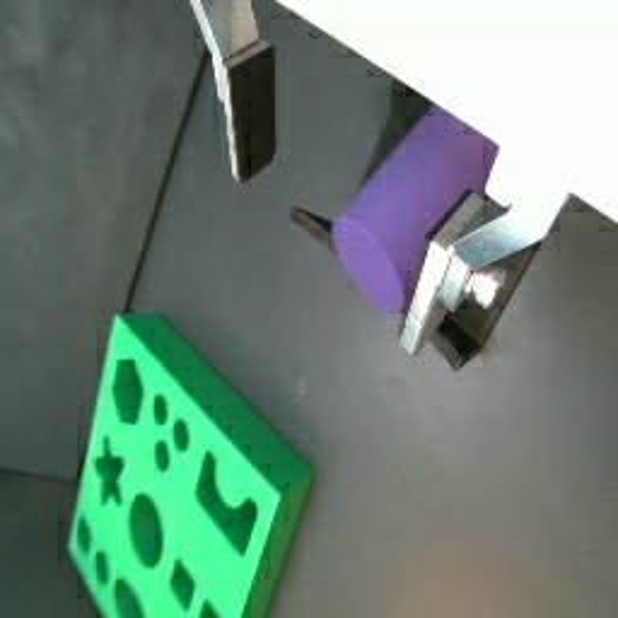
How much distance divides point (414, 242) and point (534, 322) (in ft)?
0.353

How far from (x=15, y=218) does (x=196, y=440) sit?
0.271 metres

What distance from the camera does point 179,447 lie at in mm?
336

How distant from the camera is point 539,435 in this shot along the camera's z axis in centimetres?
23.1

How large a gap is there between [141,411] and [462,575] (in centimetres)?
29.1

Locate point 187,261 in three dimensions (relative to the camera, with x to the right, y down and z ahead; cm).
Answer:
(-12.0, -3.9, 39.7)

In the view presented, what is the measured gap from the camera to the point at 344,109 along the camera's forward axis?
0.983 ft

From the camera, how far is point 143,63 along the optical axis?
0.366 meters

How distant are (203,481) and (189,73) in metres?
0.295

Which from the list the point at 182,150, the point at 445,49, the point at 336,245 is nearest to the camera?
the point at 445,49

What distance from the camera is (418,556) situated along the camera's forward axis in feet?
0.888

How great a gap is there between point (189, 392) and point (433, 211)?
0.237 meters

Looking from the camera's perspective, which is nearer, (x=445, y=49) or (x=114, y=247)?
(x=445, y=49)

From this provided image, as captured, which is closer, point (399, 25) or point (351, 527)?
point (399, 25)

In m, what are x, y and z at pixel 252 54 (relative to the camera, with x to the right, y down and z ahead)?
(-0.017, -0.067, 0.131)

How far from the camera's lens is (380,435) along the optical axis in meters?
0.286

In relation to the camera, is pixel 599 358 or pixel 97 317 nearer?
pixel 599 358

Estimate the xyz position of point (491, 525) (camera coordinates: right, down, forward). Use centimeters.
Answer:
(12.4, 10.5, 24.5)

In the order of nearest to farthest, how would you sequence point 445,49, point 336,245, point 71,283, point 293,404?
point 445,49
point 336,245
point 293,404
point 71,283

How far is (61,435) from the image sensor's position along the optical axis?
0.487m

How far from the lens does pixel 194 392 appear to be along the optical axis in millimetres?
334

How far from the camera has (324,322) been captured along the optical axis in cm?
31.0

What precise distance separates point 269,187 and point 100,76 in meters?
0.189
